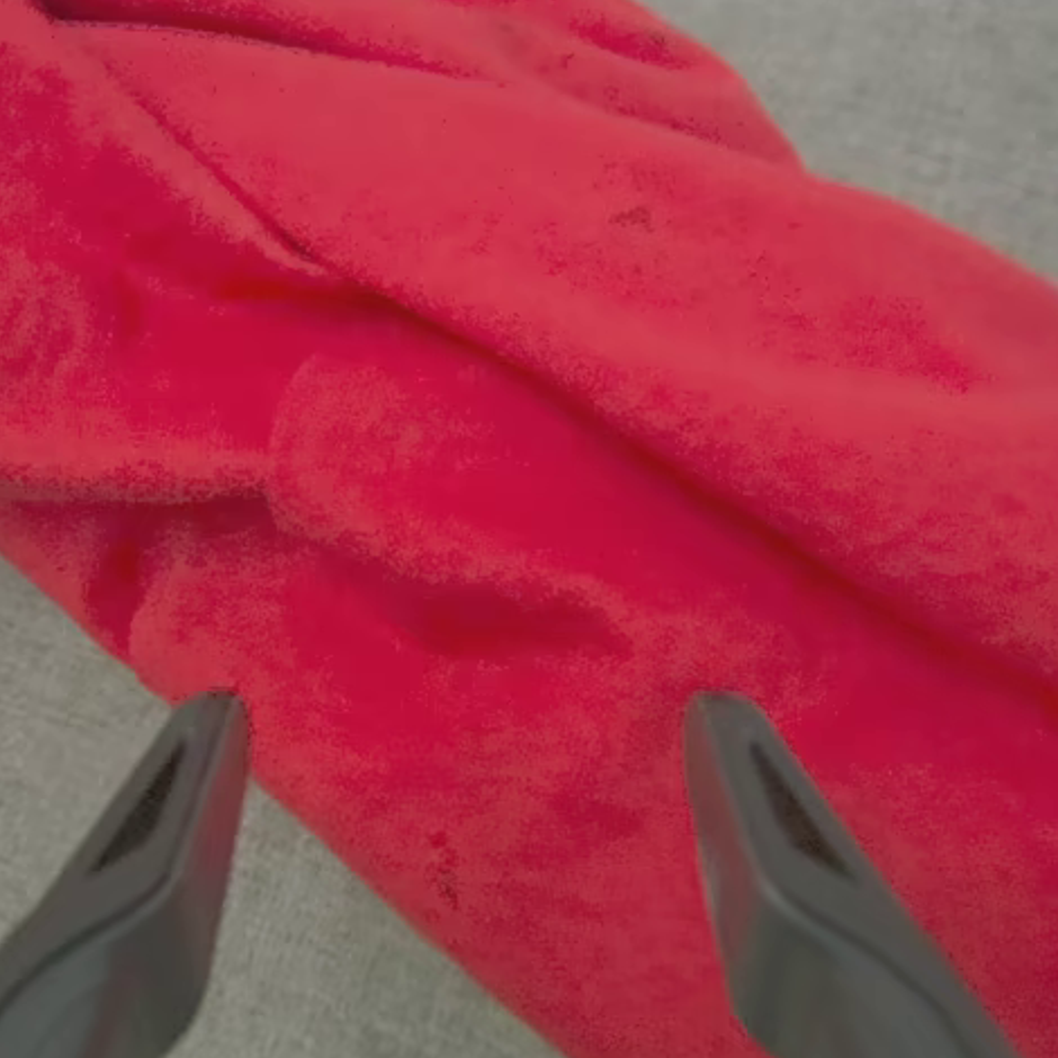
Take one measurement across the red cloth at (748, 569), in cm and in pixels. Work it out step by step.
True span ≈ 11.0 cm
Endpoints: (532, 1026), (917, 215)
Span in the image = √((917 − 532)² + (1026 − 215)²) = 898 px
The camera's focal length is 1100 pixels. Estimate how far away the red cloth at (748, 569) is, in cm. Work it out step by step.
Distance from the camera = focal length × true span ÷ span in the image = 1100 × 11.0 ÷ 898 = 13.5 cm
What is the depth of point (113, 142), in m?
0.143
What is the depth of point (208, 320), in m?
0.146
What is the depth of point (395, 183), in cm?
13.8
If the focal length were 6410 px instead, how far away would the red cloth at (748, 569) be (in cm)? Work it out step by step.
Distance from the camera = focal length × true span ÷ span in the image = 6410 × 11.0 ÷ 898 = 78.5 cm
